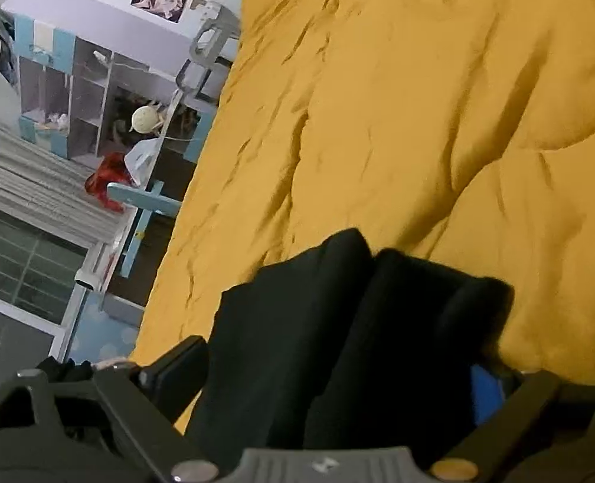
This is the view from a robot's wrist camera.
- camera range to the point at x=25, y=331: 2.72 m
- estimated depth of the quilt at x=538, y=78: 0.13 m
